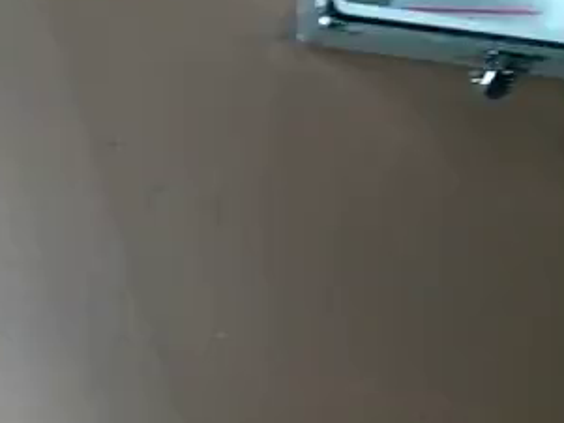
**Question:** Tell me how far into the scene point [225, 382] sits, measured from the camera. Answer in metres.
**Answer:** About 0.598 meters.

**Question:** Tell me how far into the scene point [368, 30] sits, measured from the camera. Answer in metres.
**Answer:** About 0.471 meters.

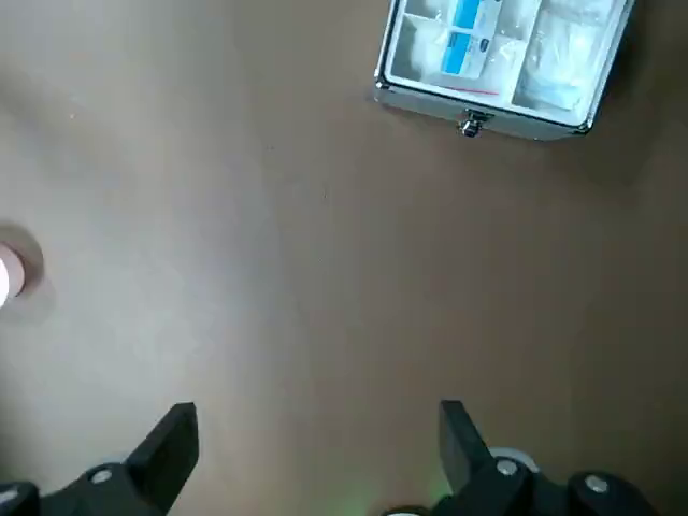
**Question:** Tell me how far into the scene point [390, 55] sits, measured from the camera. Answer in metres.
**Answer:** About 0.461 meters.

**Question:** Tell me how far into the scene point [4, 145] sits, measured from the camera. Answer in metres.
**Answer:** About 0.616 meters.

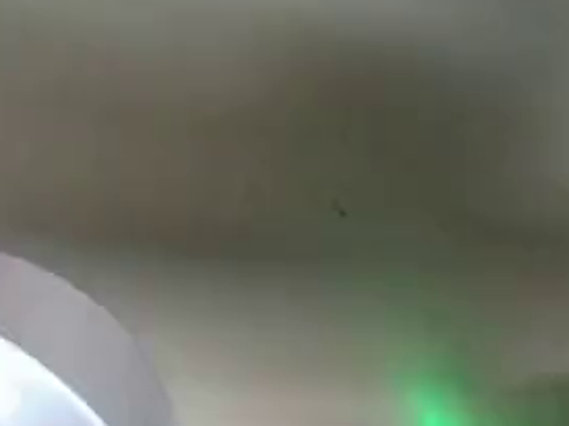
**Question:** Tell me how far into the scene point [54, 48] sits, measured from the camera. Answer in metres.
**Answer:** About 0.373 meters.

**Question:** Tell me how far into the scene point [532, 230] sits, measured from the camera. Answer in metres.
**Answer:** About 0.573 meters.

